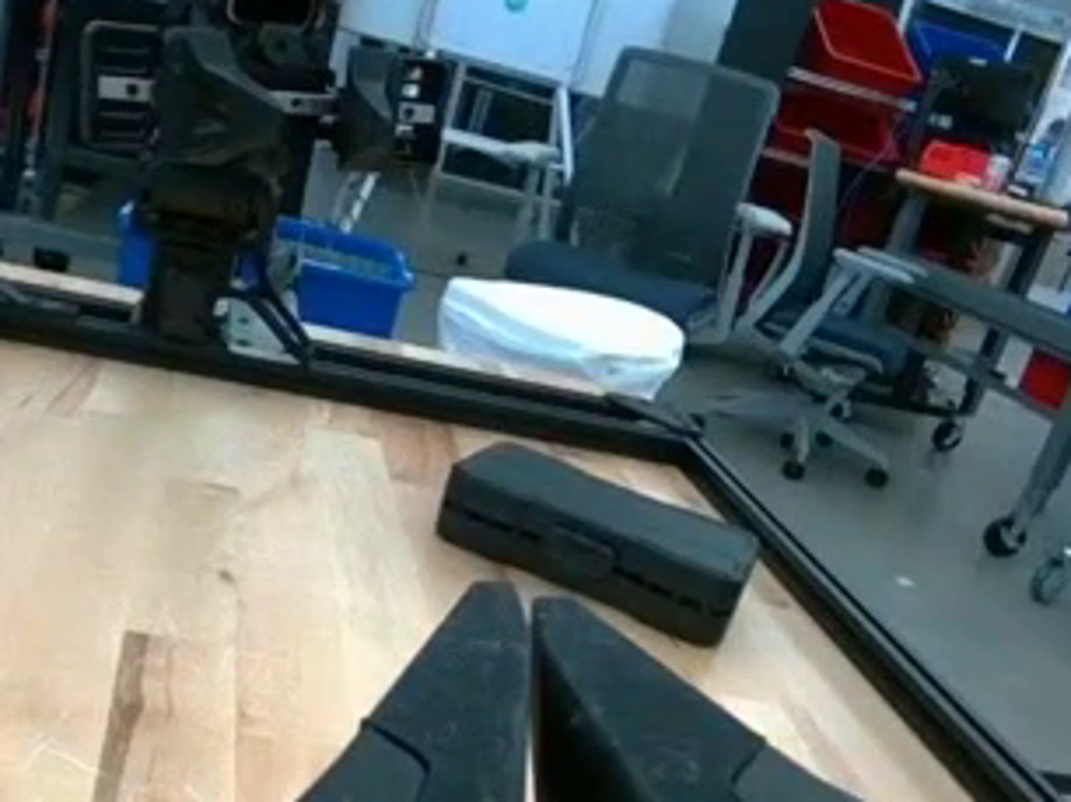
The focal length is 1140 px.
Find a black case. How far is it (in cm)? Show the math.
Pixel: (544, 520)
Edges: (448, 484), (739, 594)
Size in pixels = sqrt((739 - 448)^2 + (594 - 484)^2) = 311 px
Actual size: about 15.5 cm
Depth = focal length * actual size / size in pixels = 1140 * 15.5 / 311 = 56.8 cm
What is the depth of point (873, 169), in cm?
399.9
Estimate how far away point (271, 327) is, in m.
0.767
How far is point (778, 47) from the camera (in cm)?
445.8
